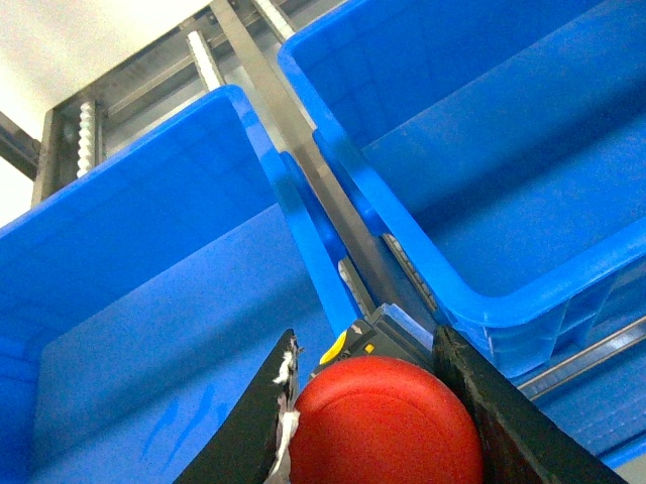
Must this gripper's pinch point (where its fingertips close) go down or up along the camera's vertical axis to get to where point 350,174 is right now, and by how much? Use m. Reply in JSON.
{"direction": "up", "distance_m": 0.072}

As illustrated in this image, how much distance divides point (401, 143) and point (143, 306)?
0.366m

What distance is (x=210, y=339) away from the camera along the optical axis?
44.0 cm

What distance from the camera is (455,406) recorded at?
0.244 ft

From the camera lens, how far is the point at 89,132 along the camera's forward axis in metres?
0.852

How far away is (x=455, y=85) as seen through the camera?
1.570 ft

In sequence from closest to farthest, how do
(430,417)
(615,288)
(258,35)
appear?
(430,417) < (615,288) < (258,35)

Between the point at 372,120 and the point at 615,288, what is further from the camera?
the point at 372,120

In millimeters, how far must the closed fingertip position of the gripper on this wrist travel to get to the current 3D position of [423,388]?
28

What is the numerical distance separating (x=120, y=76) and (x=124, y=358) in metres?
0.734

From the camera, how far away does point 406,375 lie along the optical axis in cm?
7.5

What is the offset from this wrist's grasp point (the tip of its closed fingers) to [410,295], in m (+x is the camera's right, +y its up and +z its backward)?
(0.062, -0.017, -0.268)

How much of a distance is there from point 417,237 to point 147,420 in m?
0.357

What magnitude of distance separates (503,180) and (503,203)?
0.090ft

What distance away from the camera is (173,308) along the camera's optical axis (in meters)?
0.479

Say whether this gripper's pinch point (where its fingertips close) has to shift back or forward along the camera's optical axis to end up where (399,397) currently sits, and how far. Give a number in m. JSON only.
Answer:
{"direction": "back", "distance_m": 0.027}

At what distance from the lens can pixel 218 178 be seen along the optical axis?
1.437 feet

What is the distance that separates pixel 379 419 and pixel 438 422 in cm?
1.0

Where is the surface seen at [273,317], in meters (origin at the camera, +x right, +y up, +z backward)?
(-0.062, -0.068, -0.426)

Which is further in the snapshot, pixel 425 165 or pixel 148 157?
pixel 425 165

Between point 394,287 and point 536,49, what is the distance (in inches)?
13.47

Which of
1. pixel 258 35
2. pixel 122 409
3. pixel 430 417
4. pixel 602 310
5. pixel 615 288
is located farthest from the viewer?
pixel 258 35

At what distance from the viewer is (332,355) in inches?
3.87

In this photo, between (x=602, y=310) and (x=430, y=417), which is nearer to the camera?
(x=430, y=417)

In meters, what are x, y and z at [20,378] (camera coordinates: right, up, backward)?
(-0.363, -0.148, -0.472)

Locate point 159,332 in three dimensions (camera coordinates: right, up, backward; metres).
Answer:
(-0.198, -0.093, -0.468)

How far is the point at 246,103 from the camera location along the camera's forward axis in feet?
1.164
